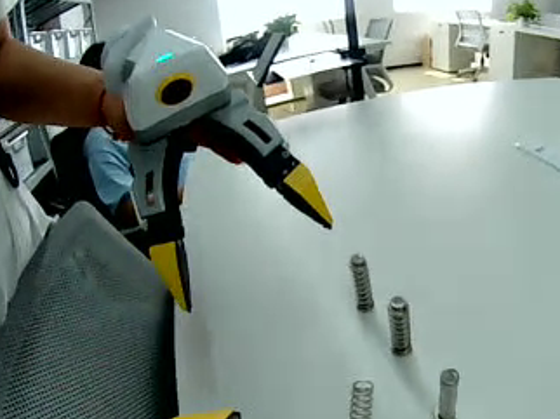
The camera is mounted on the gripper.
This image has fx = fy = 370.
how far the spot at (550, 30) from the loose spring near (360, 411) 183.6 inches
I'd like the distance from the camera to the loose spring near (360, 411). 9.2 inches
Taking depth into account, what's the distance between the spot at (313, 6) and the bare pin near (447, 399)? 174.7 inches
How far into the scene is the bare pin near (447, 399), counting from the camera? 7.5 inches
